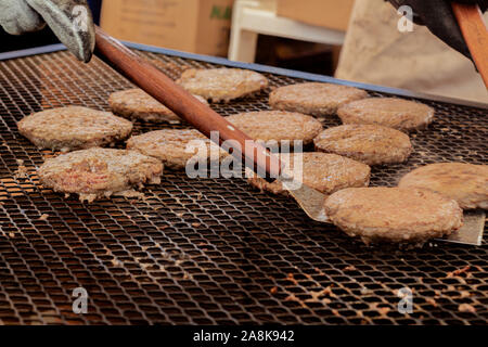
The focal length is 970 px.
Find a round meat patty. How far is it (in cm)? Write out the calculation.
Pixel: (393, 214)
Opposite edges: (325, 209), (462, 218)
Apparent span = √((462 − 325)² + (218 − 209)²) = 137 px
Real span ≈ 10.3 cm
Distance = focal length × real span ÷ apparent span = 970 × 10.3 ÷ 137 = 72.9 cm
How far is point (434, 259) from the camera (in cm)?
71.1
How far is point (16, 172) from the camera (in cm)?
81.5
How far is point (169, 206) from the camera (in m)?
0.77
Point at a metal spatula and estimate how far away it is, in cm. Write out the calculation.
Pixel: (209, 121)
Opposite edges: (95, 30), (476, 242)
Apparent span = √((476 − 95)² + (242 − 30)²) = 436 px
Real span ≈ 33.9 cm
Distance = focal length × real span ÷ apparent span = 970 × 33.9 ÷ 436 = 75.4 cm
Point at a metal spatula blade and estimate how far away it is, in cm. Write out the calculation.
Pixel: (319, 215)
Opposite edges: (284, 187), (482, 232)
Apparent span = √((482 − 284)² + (232 − 187)²) = 203 px
Real span ≈ 16.0 cm
Distance = focal length × real span ÷ apparent span = 970 × 16.0 ÷ 203 = 76.5 cm
